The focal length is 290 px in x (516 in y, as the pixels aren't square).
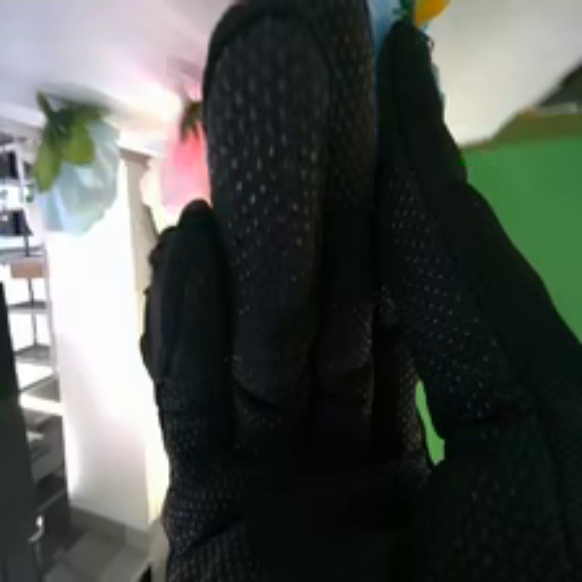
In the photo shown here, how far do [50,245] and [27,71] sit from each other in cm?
372.5

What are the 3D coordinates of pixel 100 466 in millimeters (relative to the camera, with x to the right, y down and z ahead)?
(-2027, 1044, 3044)

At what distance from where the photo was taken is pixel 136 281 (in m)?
2.852

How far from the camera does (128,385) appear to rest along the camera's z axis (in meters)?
2.912

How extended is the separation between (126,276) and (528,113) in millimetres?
3182

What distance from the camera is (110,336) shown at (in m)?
2.911

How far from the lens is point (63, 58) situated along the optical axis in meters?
0.121

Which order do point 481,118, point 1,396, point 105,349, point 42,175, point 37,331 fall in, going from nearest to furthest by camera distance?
point 42,175
point 481,118
point 1,396
point 105,349
point 37,331

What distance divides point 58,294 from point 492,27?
12.571 feet

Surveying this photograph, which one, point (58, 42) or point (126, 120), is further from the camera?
point (126, 120)

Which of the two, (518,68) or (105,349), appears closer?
(518,68)

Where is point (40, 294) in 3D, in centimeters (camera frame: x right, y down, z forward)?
(-332.6, 4.3, 381.5)

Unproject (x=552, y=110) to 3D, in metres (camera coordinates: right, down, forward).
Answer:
(0.193, -0.075, 0.218)

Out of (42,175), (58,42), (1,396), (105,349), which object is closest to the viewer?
(58,42)

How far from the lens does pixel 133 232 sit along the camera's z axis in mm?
2832

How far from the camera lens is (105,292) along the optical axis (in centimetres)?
288.8

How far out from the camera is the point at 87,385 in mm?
3007

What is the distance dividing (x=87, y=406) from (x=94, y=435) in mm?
186

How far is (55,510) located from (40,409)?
0.754 m

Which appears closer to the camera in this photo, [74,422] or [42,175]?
[42,175]

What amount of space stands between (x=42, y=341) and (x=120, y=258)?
202.5 cm

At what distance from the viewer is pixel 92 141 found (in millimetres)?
151

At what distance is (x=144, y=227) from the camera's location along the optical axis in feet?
9.643
